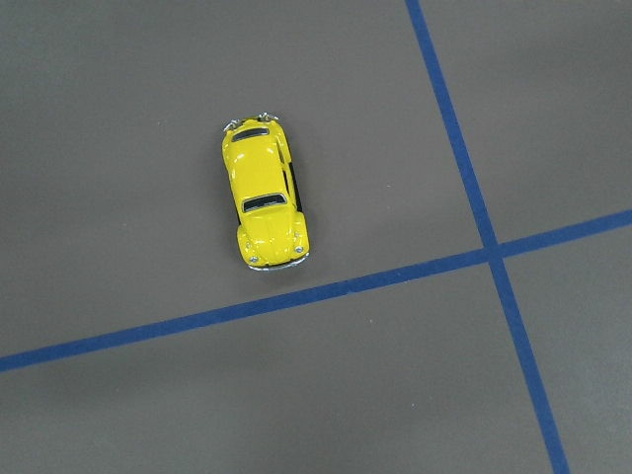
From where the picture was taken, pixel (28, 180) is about 35.4 cm away.
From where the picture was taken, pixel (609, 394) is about 29.6 cm away.
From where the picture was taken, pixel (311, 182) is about 33.9 cm away.
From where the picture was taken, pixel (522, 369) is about 30.2 cm away.
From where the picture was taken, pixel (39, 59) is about 37.5 cm away.
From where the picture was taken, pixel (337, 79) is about 35.4 cm away.
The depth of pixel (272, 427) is 30.6 cm.
